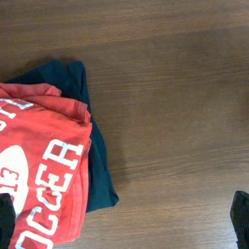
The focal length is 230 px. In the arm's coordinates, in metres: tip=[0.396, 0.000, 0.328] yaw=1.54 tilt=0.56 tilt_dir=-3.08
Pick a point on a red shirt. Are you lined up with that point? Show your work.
Red shirt: at (27, 159)
Going straight down, the gripper lands at: (134, 159)
Error right in the image ≈ -0.152 m
Error up in the image ≈ 0.005 m
Image right, in the arm's axes = (cos(yaw), sin(yaw)) = (cos(1.54), sin(1.54)) = (0.031, 1.000)
Image up, in the arm's axes = (-sin(yaw), cos(yaw)) = (-1.000, 0.031)
Move = error right × image right + error up × image up = -0.152 × (0.031, 1.000) + 0.005 × (-1.000, 0.031) = (-0.010, -0.152) m
New position = tip + move = (0.396, 0.000) + (-0.010, -0.152) = (0.386, -0.152) m
Length of the move = √((-0.010)² + (-0.152)²) = 0.152 m
Lined up (within 0.02 m)? 0.152 ≥ 0.02, so no
